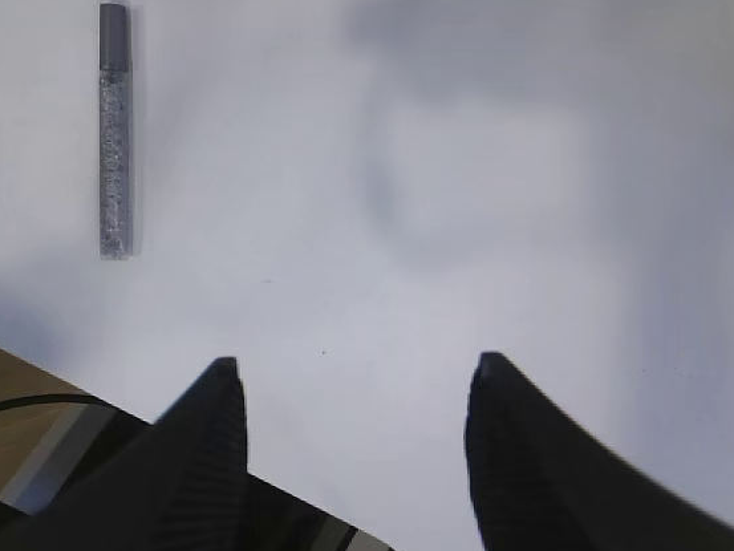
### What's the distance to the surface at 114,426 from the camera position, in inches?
That's 32.9 in.

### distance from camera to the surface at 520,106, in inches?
It's roughly 12.1 in from the lens.

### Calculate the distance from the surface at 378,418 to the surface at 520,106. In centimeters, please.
roughly 17.5 cm

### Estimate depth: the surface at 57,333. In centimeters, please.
Estimated at 37.4 cm.

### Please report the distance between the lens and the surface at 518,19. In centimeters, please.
It's about 30.0 cm away.

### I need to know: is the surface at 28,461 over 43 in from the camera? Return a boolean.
False

